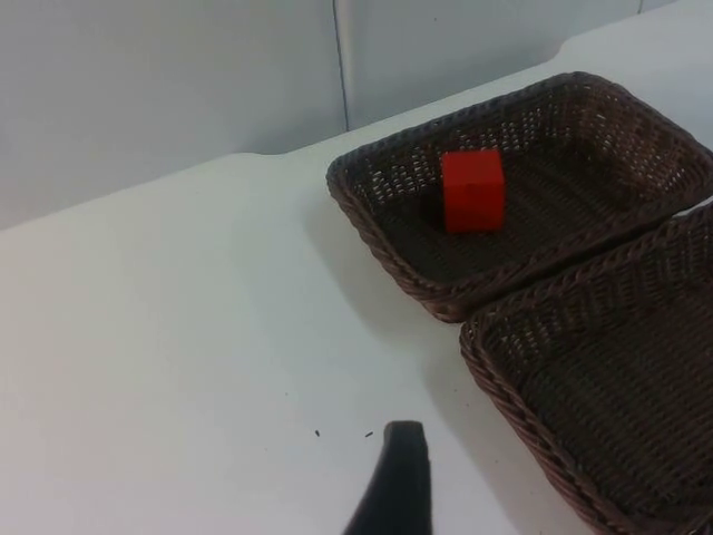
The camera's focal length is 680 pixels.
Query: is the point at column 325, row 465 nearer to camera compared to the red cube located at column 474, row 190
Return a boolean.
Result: True
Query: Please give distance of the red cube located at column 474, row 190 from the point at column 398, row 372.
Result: About 0.161 m.
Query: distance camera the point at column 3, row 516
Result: The camera is 0.471 m from the point at column 3, row 516.
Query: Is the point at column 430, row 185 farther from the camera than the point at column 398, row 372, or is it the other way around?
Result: the point at column 430, row 185
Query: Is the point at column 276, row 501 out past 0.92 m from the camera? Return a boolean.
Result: False
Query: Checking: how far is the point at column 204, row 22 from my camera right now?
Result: Close to 0.616 m.
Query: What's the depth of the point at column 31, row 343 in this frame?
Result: Depth: 0.571 m.
